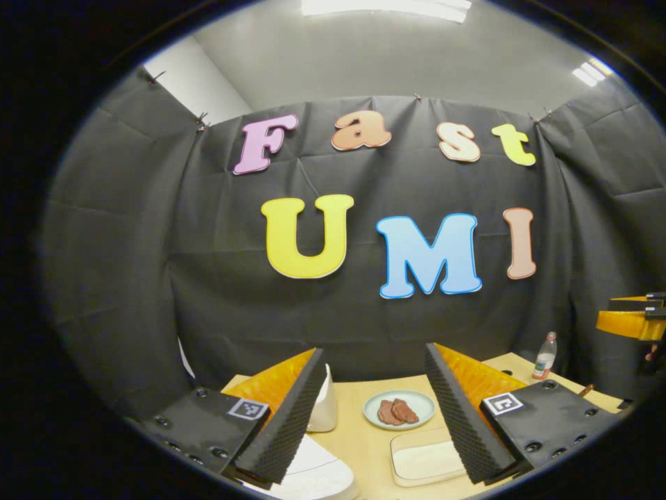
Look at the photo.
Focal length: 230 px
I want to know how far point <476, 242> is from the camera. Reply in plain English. The camera is 68.9 cm from point <476, 242>.
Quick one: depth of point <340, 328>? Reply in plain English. 75.9 cm.
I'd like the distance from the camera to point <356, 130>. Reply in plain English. Somewhere near 79.3 cm.
